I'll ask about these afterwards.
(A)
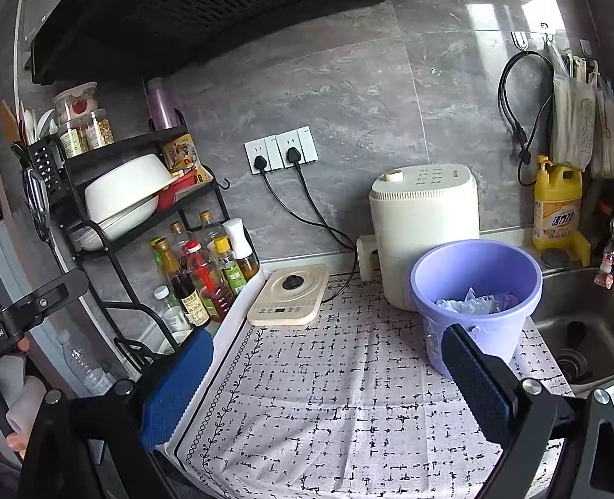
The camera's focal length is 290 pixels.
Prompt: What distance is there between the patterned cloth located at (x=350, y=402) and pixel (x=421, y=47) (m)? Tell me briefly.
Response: They're about 0.718 m apart.

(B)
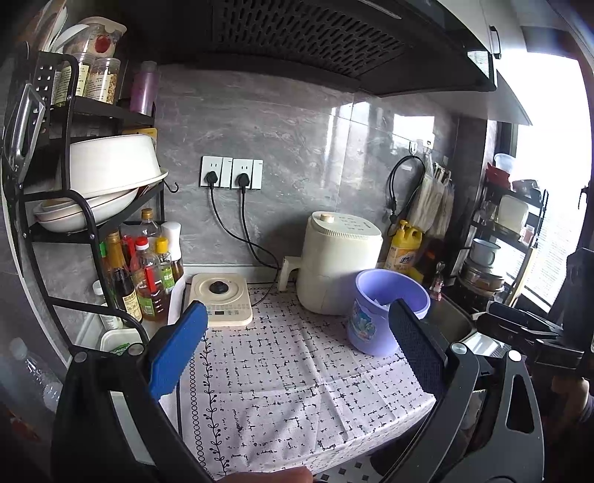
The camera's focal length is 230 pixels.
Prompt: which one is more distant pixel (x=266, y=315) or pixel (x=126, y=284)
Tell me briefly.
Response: Pixel (x=266, y=315) is further away.

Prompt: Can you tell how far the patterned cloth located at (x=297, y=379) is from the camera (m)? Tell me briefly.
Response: 0.417 m.

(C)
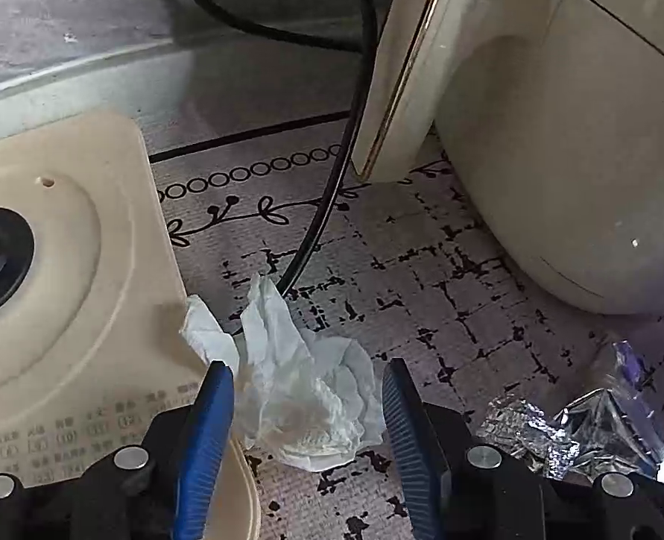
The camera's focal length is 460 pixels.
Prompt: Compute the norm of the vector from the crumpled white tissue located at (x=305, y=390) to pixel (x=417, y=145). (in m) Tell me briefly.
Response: Close to 0.121 m.

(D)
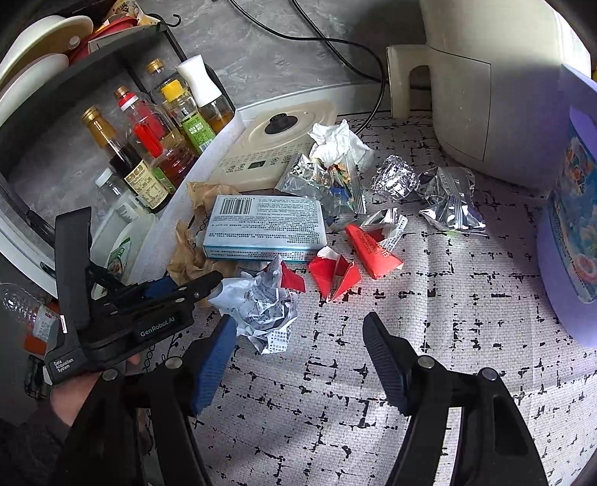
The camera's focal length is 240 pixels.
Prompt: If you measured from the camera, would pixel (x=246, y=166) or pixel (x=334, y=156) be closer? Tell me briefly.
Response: I'd say pixel (x=334, y=156).

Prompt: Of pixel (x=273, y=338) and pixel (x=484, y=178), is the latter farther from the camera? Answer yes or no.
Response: Yes.

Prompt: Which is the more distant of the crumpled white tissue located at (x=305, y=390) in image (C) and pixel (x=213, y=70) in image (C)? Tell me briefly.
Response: Pixel (x=213, y=70) in image (C), by depth.

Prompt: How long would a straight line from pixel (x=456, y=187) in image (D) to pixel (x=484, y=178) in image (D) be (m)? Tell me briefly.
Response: Just about 0.084 m.

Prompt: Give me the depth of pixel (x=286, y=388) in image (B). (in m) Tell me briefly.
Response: Roughly 0.391 m from the viewpoint.

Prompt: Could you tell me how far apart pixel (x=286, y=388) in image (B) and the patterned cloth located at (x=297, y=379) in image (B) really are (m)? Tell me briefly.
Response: 0.035 m

